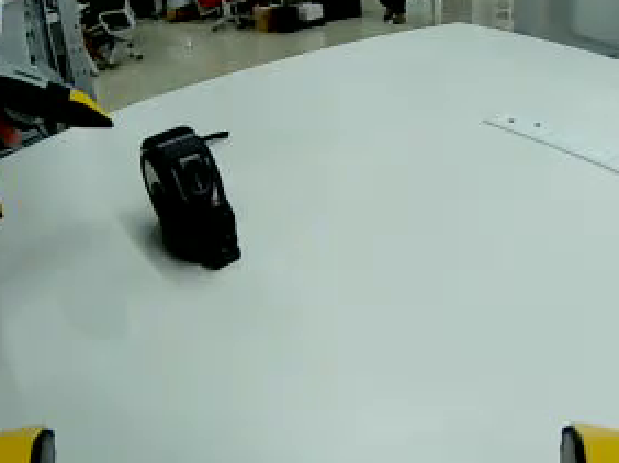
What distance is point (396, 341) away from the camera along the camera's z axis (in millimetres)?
269

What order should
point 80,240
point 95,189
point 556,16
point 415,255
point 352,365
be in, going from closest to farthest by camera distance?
point 352,365, point 415,255, point 80,240, point 95,189, point 556,16

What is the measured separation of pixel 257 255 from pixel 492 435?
21.1 centimetres

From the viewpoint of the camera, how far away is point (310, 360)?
26.2 centimetres

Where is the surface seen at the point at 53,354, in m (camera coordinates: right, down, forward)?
(-0.171, 0.083, 0.270)

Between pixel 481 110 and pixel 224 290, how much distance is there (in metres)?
0.425

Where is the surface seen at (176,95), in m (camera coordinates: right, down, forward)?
(-0.211, -0.214, 0.692)

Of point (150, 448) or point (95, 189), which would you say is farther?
point (95, 189)

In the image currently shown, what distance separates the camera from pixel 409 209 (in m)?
0.384

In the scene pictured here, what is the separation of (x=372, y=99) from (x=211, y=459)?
0.512 metres

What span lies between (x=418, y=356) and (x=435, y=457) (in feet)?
0.218

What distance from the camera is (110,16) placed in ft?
12.315

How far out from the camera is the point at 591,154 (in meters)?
0.450

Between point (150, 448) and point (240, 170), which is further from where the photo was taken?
point (240, 170)

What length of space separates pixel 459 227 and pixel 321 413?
197 millimetres

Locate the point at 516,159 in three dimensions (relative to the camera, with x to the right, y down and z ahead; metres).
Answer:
(0.217, -0.075, 0.448)

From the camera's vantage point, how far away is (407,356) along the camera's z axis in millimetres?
258

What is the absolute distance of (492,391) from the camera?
0.759 ft

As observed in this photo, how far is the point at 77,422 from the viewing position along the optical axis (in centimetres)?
22.7

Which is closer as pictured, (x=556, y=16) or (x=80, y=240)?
(x=80, y=240)

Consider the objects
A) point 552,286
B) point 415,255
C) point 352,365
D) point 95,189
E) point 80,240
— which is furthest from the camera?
point 95,189

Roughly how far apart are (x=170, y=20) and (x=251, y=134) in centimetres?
558.6

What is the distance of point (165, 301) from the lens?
310 mm
